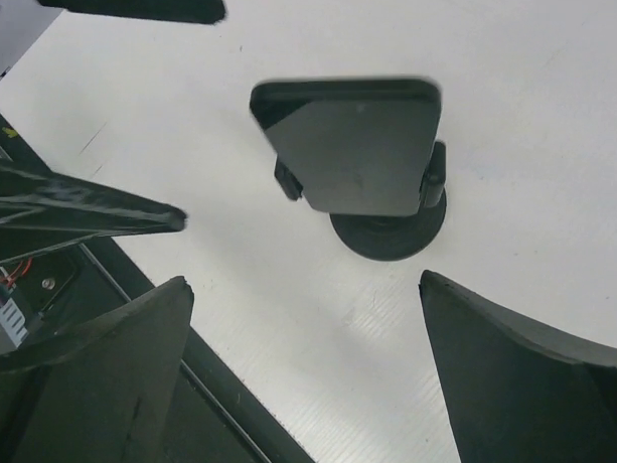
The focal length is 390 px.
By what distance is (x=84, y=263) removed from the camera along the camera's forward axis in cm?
44.9

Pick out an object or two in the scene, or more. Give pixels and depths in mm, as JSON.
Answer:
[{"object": "phone stand", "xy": [389, 239], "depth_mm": 368}]

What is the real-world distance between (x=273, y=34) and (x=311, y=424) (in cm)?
42.6

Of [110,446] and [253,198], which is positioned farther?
[253,198]

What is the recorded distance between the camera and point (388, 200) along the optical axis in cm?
23.2

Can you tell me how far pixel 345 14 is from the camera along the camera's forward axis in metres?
0.45

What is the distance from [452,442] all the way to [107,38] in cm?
62.4

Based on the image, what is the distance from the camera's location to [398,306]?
14.16 inches

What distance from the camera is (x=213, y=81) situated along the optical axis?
1.545ft

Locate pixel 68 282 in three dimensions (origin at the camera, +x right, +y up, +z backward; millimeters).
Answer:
(-272, -58, -441)

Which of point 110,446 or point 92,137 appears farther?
point 92,137

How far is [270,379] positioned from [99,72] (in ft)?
1.48

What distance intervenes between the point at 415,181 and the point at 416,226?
0.17 meters

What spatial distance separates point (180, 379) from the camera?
0.39 metres

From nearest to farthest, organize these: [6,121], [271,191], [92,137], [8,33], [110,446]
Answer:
[110,446] → [271,191] → [92,137] → [6,121] → [8,33]

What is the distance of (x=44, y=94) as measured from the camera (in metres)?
0.54

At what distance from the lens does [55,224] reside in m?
0.12

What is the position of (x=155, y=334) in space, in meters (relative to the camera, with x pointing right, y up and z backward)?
(-0.045, -0.030, -0.115)
